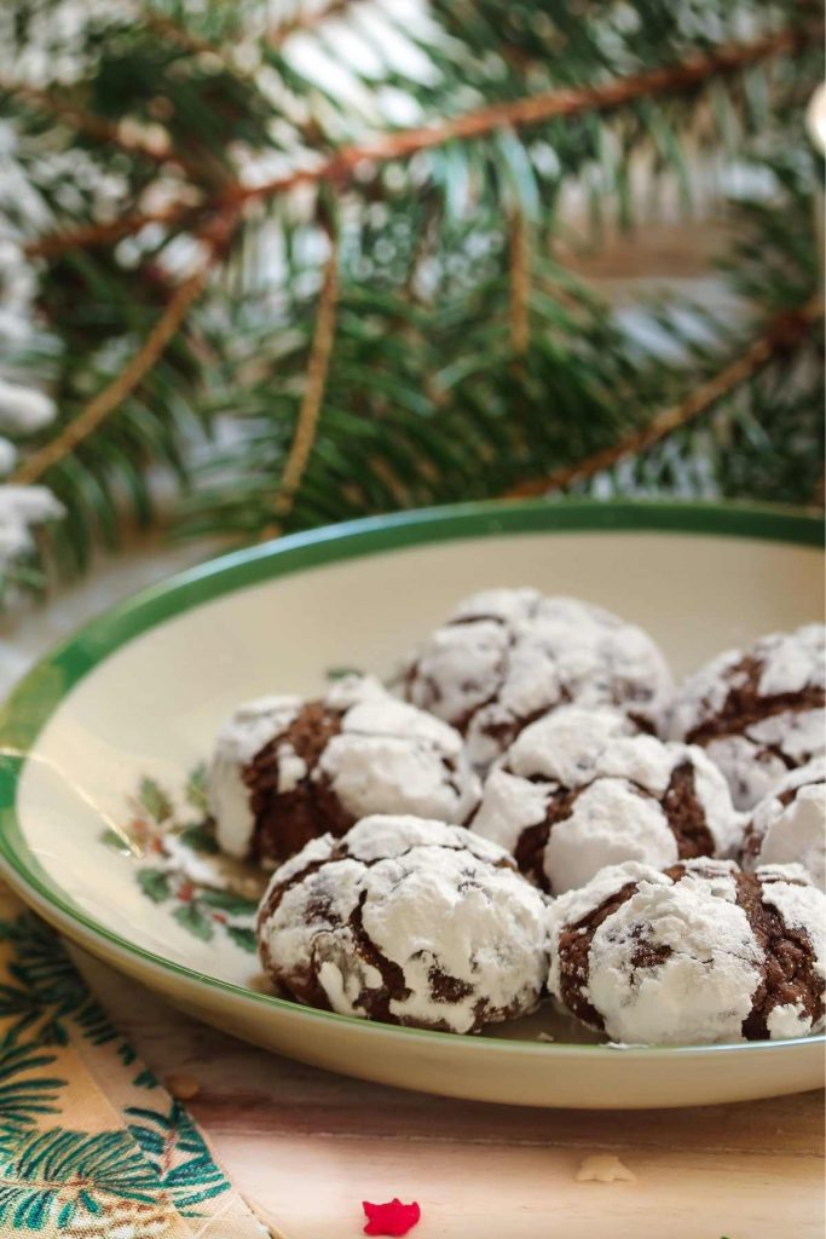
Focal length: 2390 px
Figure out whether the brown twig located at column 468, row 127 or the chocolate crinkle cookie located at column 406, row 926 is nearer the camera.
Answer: Between the chocolate crinkle cookie located at column 406, row 926 and the brown twig located at column 468, row 127, the one closer to the camera is the chocolate crinkle cookie.
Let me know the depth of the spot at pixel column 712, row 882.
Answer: The range from the camera to the spot at pixel column 712, row 882 is 36.7 cm.
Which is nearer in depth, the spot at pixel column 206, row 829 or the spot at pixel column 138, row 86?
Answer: Of the spot at pixel column 138, row 86 and the spot at pixel column 206, row 829, the one nearer the lens is the spot at pixel column 206, row 829.
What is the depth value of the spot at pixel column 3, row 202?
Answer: The distance from the camera to the spot at pixel column 3, row 202 comes out to 55.3 cm.
